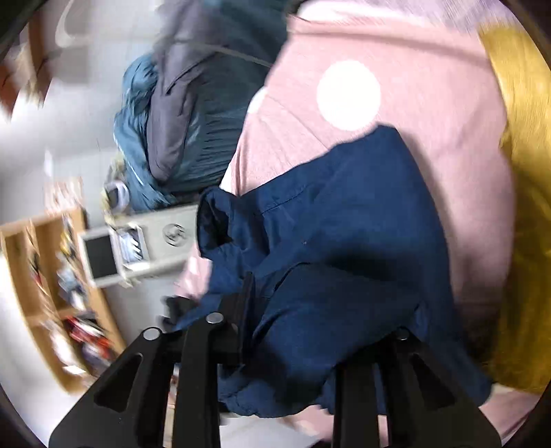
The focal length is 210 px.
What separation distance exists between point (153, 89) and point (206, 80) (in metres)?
0.81

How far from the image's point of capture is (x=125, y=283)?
1.19 metres

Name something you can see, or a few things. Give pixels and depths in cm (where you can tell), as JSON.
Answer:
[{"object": "pink cover", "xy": [430, 103]}, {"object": "wooden shelf", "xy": [45, 293]}, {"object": "grey cabinet", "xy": [155, 238], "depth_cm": 119.2}, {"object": "yellow cloth", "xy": [523, 172]}]

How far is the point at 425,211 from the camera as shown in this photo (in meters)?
0.12

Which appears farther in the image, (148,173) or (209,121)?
(148,173)

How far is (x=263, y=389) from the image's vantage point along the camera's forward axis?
0.08 meters

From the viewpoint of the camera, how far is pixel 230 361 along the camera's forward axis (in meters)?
0.07

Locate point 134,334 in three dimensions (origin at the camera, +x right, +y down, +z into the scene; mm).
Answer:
(-1135, 889, 1295)

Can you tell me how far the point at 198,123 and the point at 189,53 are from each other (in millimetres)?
356

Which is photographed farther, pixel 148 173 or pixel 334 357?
pixel 148 173

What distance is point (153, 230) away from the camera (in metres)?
1.20

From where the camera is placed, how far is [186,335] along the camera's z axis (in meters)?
0.07

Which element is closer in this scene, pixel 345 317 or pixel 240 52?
pixel 345 317

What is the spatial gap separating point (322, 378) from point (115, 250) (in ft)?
5.19

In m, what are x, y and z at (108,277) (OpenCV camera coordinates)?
(-1.143, 0.361, 1.116)

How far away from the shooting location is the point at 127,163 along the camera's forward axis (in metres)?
1.29

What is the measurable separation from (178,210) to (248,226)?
1250 millimetres

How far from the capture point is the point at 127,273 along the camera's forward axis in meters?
1.11
